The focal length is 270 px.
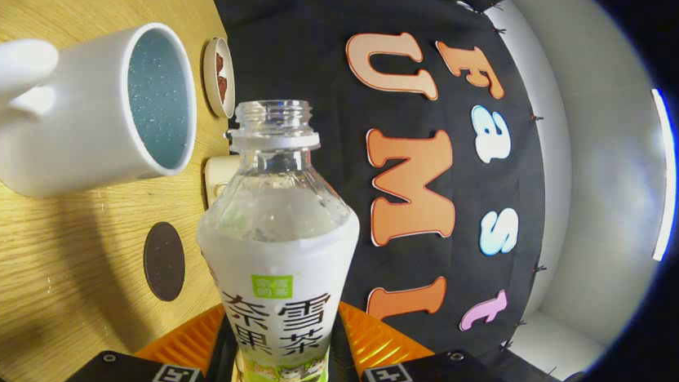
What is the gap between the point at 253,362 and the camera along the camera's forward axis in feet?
0.340

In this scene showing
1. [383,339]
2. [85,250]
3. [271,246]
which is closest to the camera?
[271,246]

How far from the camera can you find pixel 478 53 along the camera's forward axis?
951mm

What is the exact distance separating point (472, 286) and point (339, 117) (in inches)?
32.06

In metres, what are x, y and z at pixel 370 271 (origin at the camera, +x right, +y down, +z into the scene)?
(0.095, 0.261, 0.736)

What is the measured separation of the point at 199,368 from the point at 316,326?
0.050 m

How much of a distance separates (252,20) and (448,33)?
80.9 centimetres

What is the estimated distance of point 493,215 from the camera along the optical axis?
88.2 centimetres

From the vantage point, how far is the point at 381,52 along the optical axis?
31.10 inches

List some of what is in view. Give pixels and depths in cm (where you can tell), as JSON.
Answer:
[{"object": "small round dish", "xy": [219, 77]}, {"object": "dark round coaster", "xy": [164, 262]}, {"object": "white cup", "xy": [82, 112]}, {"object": "uncapped bottle", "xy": [278, 247], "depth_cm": 7.5}]

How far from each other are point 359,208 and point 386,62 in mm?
556

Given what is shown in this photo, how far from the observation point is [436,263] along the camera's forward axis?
2.618ft

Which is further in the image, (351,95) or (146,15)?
(351,95)

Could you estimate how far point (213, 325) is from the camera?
0.101 m

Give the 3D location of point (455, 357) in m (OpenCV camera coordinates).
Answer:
(0.047, 0.067, 0.072)

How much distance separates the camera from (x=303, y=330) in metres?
0.093

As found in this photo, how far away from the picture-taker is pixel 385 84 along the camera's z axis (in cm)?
77.8

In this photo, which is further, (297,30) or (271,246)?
(297,30)
